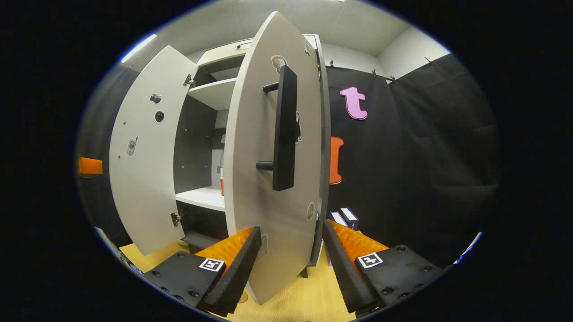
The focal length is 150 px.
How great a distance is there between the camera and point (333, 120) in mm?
896

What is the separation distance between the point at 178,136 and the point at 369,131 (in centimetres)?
110.2

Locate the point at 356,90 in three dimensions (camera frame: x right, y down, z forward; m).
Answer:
(0.539, -0.656, 0.879)

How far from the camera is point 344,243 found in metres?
0.092

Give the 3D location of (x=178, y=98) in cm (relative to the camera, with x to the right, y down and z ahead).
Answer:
(-40.8, -28.1, 36.7)

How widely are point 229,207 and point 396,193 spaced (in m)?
1.119

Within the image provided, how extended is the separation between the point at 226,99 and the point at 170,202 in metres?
0.550

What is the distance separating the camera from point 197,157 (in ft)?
1.874

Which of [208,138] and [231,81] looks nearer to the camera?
[231,81]

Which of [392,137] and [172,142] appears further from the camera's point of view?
[392,137]

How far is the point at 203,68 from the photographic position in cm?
43.5

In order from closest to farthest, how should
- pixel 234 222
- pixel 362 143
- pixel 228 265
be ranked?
1. pixel 228 265
2. pixel 234 222
3. pixel 362 143

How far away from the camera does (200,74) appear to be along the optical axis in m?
0.441

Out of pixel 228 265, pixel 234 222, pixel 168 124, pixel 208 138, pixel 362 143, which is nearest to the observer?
pixel 228 265

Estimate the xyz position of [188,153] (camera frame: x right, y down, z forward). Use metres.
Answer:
(-0.421, -0.052, 0.506)

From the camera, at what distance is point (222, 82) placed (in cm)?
40.1

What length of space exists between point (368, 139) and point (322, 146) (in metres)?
0.705

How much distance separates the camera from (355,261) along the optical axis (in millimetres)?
64

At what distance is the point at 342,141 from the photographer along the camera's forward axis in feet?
2.914

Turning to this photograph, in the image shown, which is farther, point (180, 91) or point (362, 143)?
point (362, 143)

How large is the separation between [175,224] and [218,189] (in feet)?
0.939

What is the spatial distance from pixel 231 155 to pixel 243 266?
0.116 meters

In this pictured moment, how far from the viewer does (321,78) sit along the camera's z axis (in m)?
0.364
